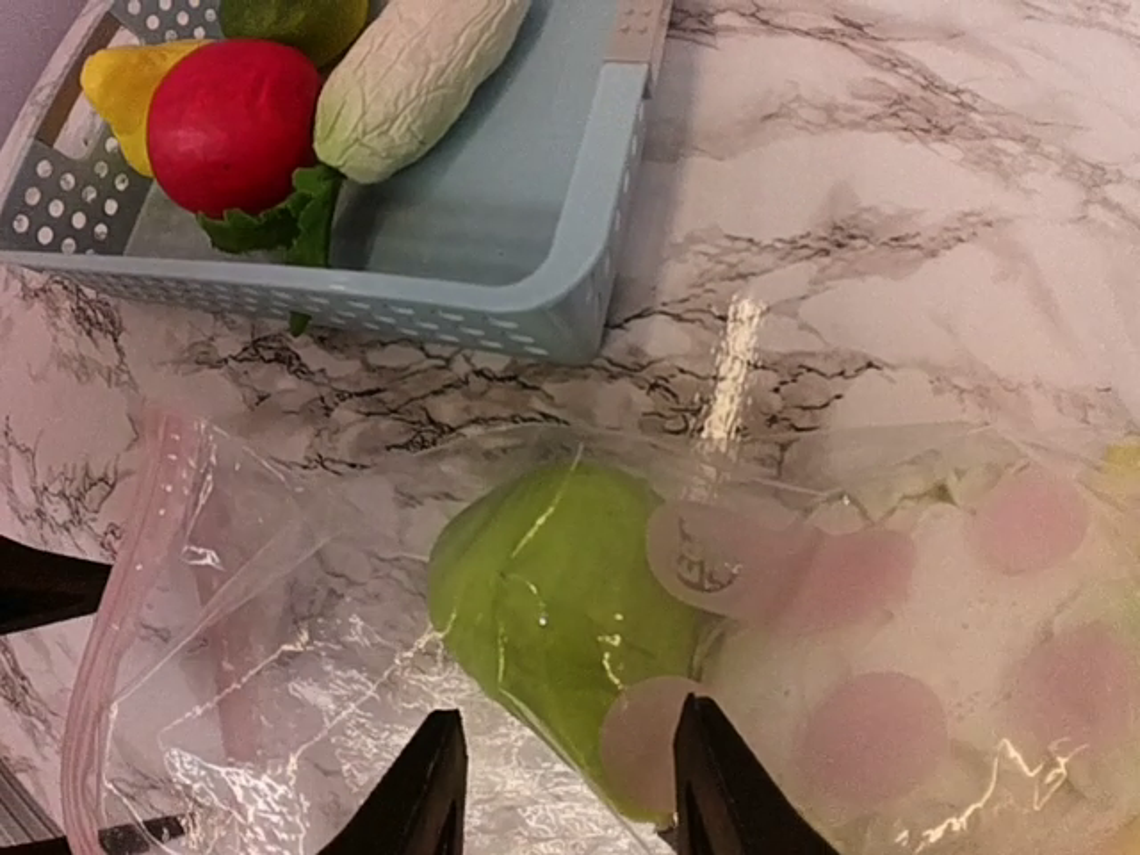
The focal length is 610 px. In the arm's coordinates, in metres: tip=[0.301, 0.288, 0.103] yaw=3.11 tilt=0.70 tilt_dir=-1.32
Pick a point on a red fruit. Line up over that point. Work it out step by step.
Red fruit: at (236, 105)
Where the gripper would land: (589, 703)
Error right in the picture ~ -0.126 m
Error up in the picture ~ 0.180 m
Picture right, in the arm's axes = (cos(yaw), sin(yaw)) = (cos(3.11), sin(3.11)) = (-1.000, 0.032)
Picture up, in the arm's axes = (-sin(yaw), cos(yaw)) = (-0.032, -1.000)
Move = error right * picture right + error up * picture up = -0.126 * (-1.000, 0.032) + 0.180 * (-0.032, -1.000) = (0.120, -0.184) m
Target = tip + move = (0.301, 0.288) + (0.120, -0.184) = (0.421, 0.104) m
Length of the move = sqrt(0.120**2 + (-0.184)**2) = 0.220 m
Lined up before the move (within 0.02 m)? 0.220 >= 0.02, so no
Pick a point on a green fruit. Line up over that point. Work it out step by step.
Green fruit: at (547, 604)
Where the gripper would land: (589, 703)
Error right in the picture ~ -0.009 m
Error up in the picture ~ 0.020 m
Picture right, in the arm's axes = (cos(yaw), sin(yaw)) = (cos(3.11), sin(3.11)) = (-1.000, 0.032)
Picture up, in the arm's axes = (-sin(yaw), cos(yaw)) = (-0.032, -1.000)
Move = error right * picture right + error up * picture up = -0.009 * (-1.000, 0.032) + 0.020 * (-0.032, -1.000) = (0.008, -0.020) m
Target = tip + move = (0.301, 0.288) + (0.008, -0.020) = (0.309, 0.268) m
Length of the move = sqrt(0.008**2 + (-0.020)**2) = 0.022 m
Lined up before the move (within 0.02 m)? 0.022 >= 0.02, so no
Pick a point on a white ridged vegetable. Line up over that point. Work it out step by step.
White ridged vegetable: at (410, 75)
Where the gripper would land: (589, 703)
Error right in the picture ~ -0.064 m
Error up in the picture ~ 0.187 m
Picture right, in the arm's axes = (cos(yaw), sin(yaw)) = (cos(3.11), sin(3.11)) = (-1.000, 0.032)
Picture up, in the arm's axes = (-sin(yaw), cos(yaw)) = (-0.032, -1.000)
Move = error right * picture right + error up * picture up = -0.064 * (-1.000, 0.032) + 0.187 * (-0.032, -1.000) = (0.058, -0.189) m
Target = tip + move = (0.301, 0.288) + (0.058, -0.189) = (0.359, 0.099) m
Length of the move = sqrt(0.058**2 + (-0.189)**2) = 0.198 m
Lined up before the move (within 0.02 m)? 0.198 >= 0.02, so no
